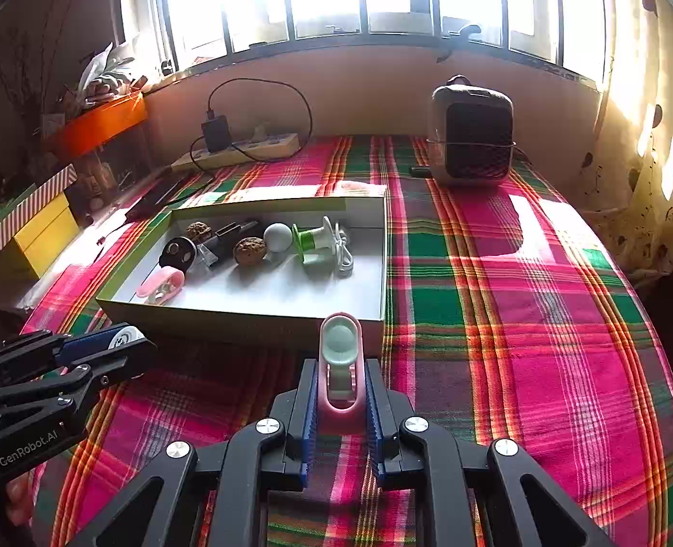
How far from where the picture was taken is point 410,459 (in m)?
0.07

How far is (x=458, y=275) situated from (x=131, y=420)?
27.9cm

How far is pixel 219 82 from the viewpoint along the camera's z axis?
1.651 feet

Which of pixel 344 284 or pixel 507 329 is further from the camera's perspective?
pixel 344 284

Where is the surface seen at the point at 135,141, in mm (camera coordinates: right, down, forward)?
(-470, -322, 525)

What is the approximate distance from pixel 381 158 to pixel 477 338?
13.79 inches

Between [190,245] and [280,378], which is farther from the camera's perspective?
[190,245]

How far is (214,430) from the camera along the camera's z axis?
0.15 metres

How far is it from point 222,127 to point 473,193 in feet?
1.50

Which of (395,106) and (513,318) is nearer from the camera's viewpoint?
(513,318)

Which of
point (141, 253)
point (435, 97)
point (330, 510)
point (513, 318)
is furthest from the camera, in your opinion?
point (435, 97)

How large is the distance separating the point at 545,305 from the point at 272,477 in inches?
9.19

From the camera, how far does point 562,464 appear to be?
10.6 centimetres

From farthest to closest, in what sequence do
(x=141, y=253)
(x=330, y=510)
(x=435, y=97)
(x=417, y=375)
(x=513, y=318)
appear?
1. (x=435, y=97)
2. (x=141, y=253)
3. (x=513, y=318)
4. (x=417, y=375)
5. (x=330, y=510)

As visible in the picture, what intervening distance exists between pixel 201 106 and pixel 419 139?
0.48 metres

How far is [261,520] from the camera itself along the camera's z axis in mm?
46

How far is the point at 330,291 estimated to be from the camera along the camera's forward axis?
0.748ft

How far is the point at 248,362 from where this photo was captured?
187mm

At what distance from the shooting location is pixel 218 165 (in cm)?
50.1

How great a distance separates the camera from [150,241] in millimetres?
270

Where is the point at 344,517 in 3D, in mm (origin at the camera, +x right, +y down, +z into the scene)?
(4, 121, 110)

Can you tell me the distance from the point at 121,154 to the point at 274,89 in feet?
1.21

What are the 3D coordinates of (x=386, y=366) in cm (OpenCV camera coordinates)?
(3.2, 5.8, 17.7)
